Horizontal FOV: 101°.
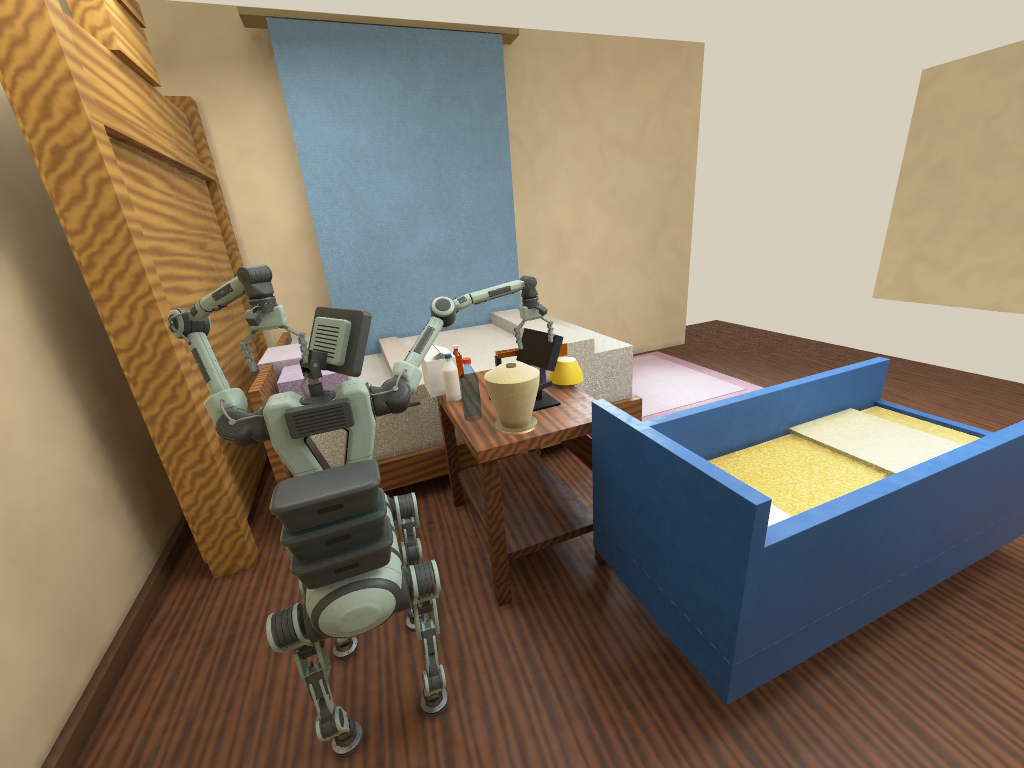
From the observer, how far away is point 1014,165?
4980 millimetres

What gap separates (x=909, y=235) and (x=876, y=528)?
716.2 cm

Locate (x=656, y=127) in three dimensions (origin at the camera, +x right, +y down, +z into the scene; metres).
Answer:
(1.418, -2.518, 4.130)

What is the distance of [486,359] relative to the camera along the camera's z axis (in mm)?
2792

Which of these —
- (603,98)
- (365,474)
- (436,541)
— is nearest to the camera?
(365,474)

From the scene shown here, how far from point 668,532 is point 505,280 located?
2889mm

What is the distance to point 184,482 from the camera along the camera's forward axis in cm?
187.3

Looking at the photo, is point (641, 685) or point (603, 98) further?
point (603, 98)

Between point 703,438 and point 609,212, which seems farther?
point 609,212

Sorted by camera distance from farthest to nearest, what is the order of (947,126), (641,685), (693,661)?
(947,126), (641,685), (693,661)

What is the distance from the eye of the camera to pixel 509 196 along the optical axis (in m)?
3.55

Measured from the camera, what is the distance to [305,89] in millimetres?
2845

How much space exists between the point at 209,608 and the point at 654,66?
5224 mm

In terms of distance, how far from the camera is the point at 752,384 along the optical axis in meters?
3.71

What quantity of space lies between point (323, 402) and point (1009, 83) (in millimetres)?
8138

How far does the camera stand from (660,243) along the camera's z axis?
4547 mm

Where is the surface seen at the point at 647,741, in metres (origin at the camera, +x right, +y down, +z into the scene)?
(0.411, 1.084, 1.276)

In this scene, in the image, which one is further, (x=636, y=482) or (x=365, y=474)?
(x=636, y=482)

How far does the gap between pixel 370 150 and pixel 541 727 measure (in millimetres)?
3494

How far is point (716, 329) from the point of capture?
559.4 centimetres

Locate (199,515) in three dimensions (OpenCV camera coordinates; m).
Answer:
(-1.439, 0.605, 1.937)

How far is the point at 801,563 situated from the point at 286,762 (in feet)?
5.33

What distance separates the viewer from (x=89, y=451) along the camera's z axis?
1770mm
